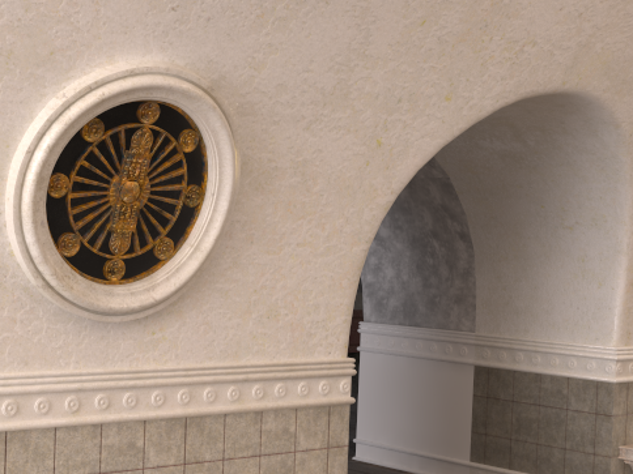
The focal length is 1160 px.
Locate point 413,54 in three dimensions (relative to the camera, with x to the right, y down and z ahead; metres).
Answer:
(0.50, -0.95, 6.08)

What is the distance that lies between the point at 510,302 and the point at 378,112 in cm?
337

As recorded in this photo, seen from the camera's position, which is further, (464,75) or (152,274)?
(464,75)

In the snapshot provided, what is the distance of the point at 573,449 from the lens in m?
8.64

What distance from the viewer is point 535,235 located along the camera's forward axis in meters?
8.84

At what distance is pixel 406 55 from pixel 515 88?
3.18 ft

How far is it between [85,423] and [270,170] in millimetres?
1567

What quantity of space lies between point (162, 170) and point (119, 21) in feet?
2.58

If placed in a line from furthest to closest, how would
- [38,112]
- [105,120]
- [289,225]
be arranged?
1. [289,225]
2. [105,120]
3. [38,112]

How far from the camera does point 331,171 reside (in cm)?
617

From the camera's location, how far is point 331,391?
255 inches

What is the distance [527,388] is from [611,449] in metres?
0.84

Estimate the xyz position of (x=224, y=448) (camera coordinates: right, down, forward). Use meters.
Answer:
(-0.48, 1.10, 5.95)

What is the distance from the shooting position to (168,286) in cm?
555

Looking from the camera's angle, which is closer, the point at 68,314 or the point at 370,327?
the point at 68,314

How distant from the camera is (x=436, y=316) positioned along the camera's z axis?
31.7ft

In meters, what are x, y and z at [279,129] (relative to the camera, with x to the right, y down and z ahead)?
(-0.19, -0.53, 5.81)

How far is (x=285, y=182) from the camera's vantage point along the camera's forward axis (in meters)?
5.99

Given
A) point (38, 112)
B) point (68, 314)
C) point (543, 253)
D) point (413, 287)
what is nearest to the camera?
point (38, 112)

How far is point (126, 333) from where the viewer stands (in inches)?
217

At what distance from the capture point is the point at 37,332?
17.0 feet

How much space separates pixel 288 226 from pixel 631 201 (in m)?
3.09

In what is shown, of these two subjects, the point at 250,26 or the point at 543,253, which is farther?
the point at 543,253
